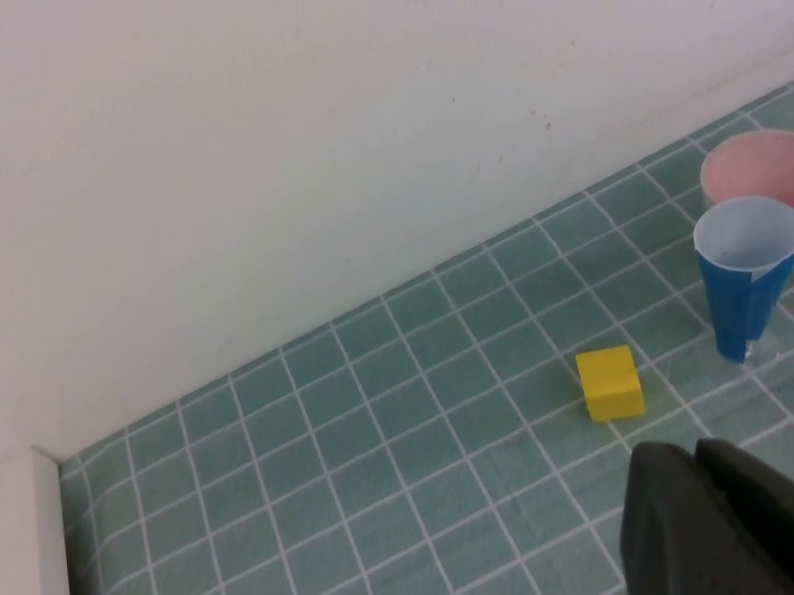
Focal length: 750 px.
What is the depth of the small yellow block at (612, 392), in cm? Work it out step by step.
Actual size ≈ 4.7 cm
Endpoints: (602, 349), (619, 417)
Size in the image = √((619 - 602)² + (417 - 349)²) = 70 px
Depth = focal length × actual size / size in the image = 750 × 4.7 / 70 = 50.4 cm
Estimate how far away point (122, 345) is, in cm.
59.4
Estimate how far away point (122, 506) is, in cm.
60.8
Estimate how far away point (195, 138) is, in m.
0.488
